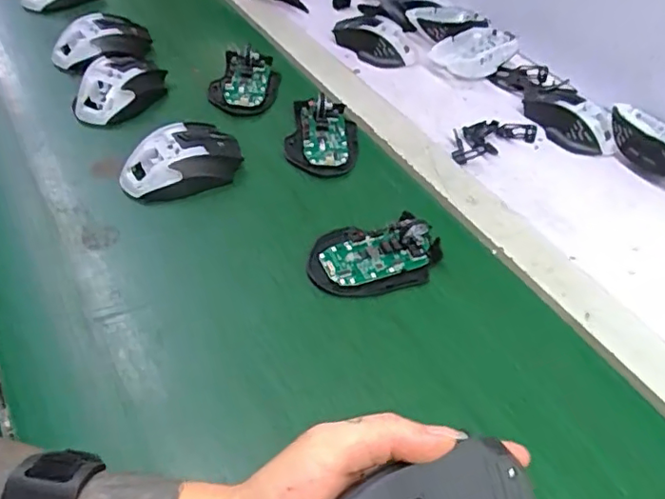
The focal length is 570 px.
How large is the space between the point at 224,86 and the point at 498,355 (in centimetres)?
41.4

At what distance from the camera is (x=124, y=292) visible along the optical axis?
434 mm

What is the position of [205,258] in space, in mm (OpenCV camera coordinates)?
(-107, 7, 471)

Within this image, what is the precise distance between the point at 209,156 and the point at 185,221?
7.0 cm

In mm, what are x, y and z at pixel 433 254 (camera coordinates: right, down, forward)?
(86, 4, 505)

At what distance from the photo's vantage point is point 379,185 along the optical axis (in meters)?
0.556

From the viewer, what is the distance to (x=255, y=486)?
0.251 m

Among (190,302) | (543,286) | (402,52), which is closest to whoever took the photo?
(190,302)

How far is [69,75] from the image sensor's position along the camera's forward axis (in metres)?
0.627

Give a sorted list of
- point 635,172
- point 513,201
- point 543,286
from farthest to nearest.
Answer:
point 635,172, point 513,201, point 543,286

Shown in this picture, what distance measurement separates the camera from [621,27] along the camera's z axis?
0.786m

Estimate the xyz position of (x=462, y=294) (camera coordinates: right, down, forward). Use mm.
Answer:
(106, 37, 483)

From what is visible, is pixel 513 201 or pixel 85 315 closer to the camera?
pixel 85 315

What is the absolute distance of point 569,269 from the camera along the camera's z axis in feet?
1.689

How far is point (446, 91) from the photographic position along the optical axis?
2.287ft

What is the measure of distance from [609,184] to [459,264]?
22.1 cm

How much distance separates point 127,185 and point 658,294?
477mm

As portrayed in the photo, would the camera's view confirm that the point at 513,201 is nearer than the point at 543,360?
No

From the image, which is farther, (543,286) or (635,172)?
(635,172)

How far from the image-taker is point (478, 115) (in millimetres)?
666

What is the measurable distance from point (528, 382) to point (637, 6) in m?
0.589

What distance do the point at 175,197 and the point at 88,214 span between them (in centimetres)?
7.8

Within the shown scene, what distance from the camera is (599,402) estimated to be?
0.429m
